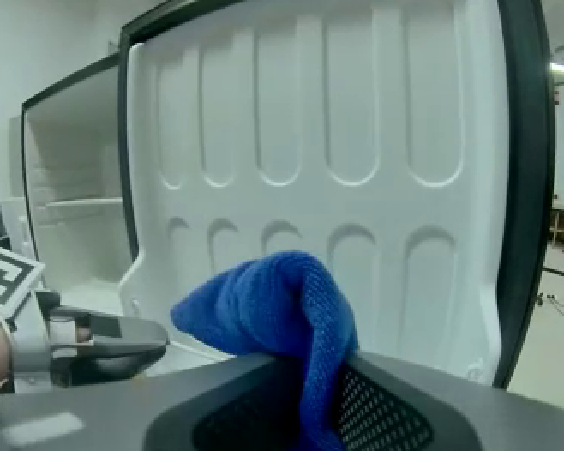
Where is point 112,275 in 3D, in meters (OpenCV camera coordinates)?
(-0.457, 0.131, 0.643)

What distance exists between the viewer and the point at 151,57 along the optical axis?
0.793ft

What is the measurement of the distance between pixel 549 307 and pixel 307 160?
257.3cm

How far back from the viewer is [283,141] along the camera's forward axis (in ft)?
0.66

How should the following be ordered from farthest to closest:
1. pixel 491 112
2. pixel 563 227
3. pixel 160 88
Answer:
pixel 563 227, pixel 160 88, pixel 491 112

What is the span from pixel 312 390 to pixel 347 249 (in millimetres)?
124

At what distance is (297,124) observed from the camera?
0.20 metres

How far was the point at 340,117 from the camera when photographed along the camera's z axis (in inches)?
7.06

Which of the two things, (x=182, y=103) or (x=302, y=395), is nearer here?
(x=302, y=395)

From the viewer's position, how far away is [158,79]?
24.6 centimetres

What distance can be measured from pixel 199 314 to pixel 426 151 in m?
0.17

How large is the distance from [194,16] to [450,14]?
0.735 feet

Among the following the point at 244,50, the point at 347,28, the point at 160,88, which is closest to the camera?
the point at 347,28

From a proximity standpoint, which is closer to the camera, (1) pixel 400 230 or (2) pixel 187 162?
(1) pixel 400 230

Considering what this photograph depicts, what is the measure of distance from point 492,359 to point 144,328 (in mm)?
269

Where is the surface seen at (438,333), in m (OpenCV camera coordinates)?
(0.125, 0.090, 0.179)

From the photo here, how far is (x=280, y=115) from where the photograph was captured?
0.20 m

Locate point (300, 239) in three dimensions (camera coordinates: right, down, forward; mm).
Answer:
(15, 11, 212)

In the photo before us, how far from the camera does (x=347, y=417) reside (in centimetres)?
8.4

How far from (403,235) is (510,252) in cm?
7.6

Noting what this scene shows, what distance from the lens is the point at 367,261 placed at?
19.2cm

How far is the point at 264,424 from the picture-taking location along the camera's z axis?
78mm

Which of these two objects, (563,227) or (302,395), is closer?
(302,395)
